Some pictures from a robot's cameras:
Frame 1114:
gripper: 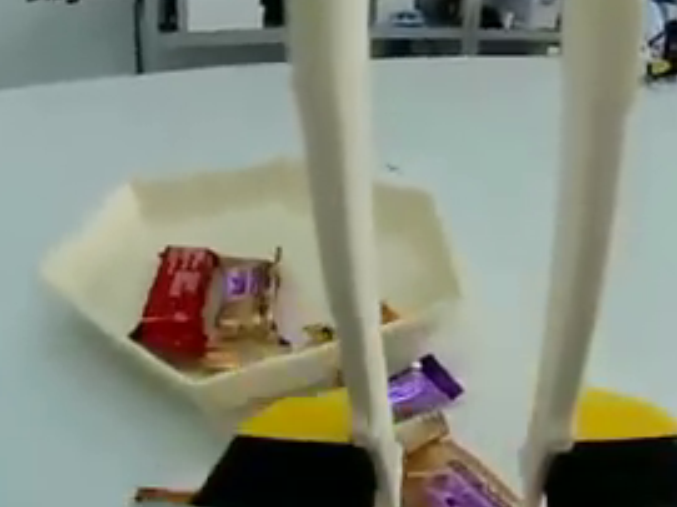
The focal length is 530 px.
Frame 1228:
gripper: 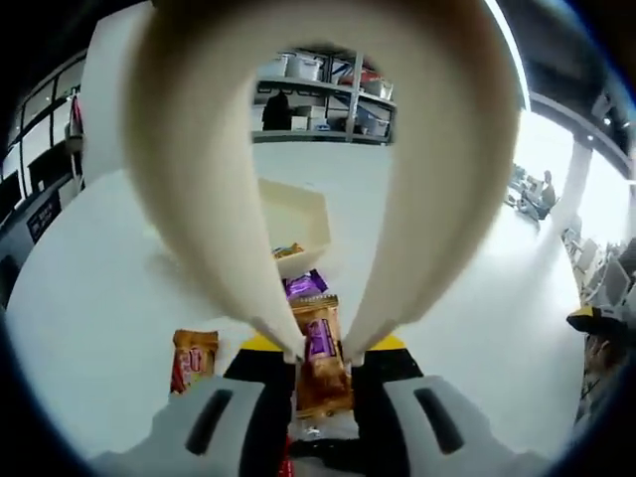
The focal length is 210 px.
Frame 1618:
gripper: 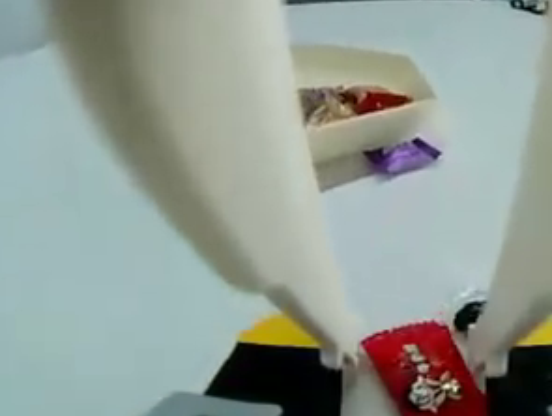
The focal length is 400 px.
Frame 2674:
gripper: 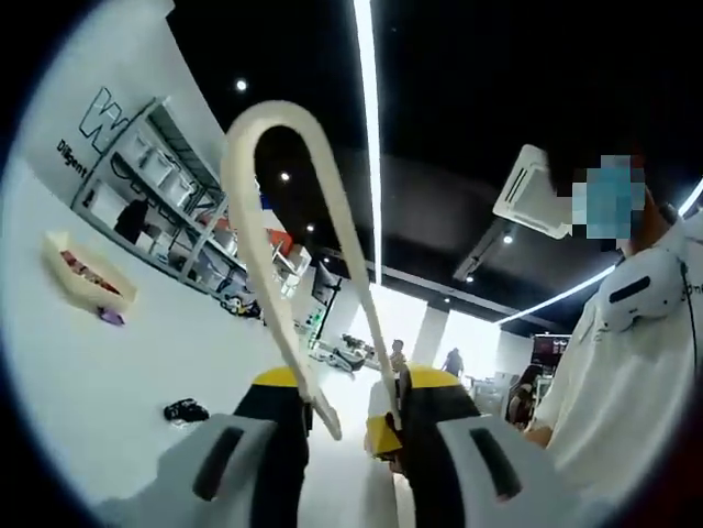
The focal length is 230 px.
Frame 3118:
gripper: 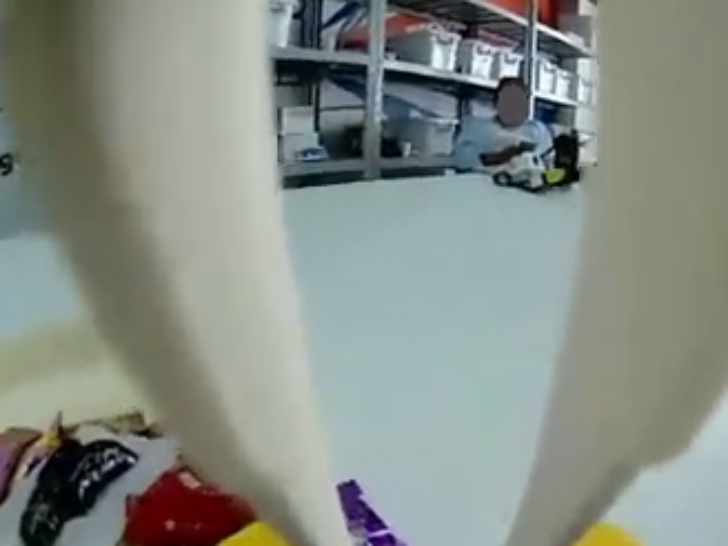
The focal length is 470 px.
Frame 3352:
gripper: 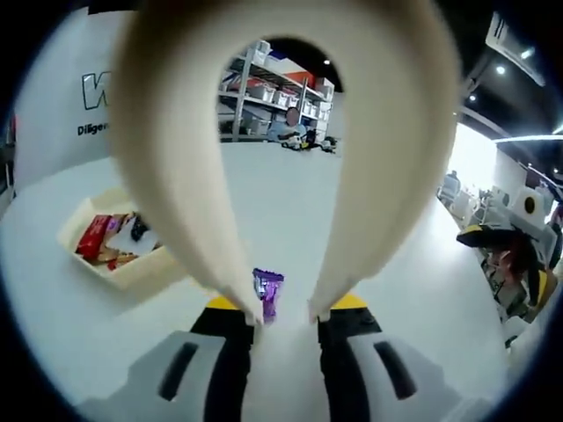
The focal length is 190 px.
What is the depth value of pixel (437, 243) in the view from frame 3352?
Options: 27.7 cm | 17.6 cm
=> 27.7 cm
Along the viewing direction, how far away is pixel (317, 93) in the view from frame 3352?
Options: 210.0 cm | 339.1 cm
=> 339.1 cm
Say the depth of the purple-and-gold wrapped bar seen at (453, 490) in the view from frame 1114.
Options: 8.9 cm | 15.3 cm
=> 15.3 cm
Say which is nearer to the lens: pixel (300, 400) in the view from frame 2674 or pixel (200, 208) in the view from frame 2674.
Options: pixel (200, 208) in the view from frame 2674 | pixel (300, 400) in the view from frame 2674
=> pixel (300, 400) in the view from frame 2674
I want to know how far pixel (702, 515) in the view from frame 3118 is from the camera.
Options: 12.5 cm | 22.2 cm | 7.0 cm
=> 12.5 cm
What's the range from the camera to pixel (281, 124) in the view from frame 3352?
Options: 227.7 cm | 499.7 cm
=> 227.7 cm
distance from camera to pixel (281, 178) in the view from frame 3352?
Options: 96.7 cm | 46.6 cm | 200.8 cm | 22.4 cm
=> 46.6 cm
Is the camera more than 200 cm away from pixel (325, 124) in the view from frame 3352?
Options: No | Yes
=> Yes
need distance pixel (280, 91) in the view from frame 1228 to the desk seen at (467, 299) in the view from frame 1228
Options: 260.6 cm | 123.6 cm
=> 260.6 cm
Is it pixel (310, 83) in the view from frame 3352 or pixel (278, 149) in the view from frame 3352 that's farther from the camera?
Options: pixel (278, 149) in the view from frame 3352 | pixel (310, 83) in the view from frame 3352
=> pixel (310, 83) in the view from frame 3352
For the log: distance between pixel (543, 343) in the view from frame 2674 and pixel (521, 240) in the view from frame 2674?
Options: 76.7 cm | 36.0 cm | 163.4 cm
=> 163.4 cm
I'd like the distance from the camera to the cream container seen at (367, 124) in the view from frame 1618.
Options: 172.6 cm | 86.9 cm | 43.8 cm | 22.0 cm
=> 22.0 cm
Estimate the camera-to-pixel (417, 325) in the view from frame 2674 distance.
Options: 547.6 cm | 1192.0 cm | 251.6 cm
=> 547.6 cm
